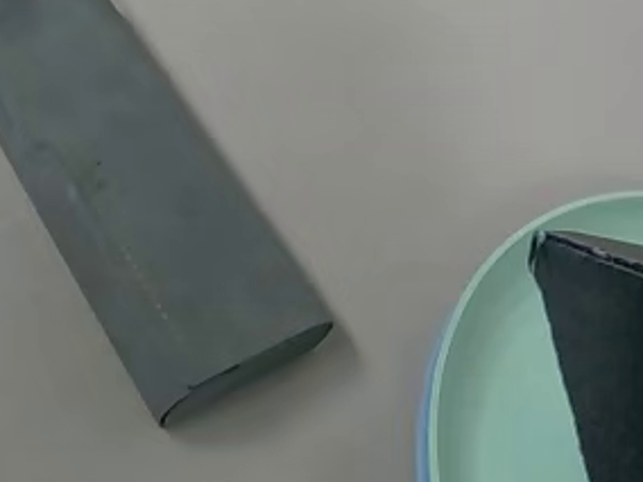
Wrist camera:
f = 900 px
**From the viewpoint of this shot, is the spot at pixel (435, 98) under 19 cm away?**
Nope.

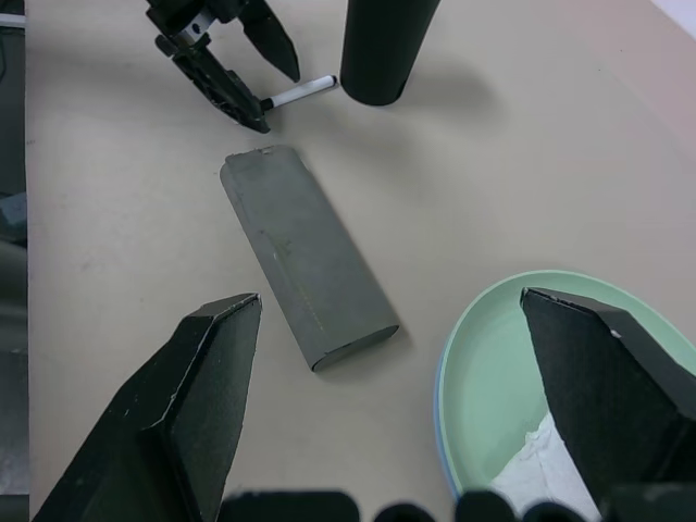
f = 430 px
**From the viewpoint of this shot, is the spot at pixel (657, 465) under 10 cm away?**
Yep.

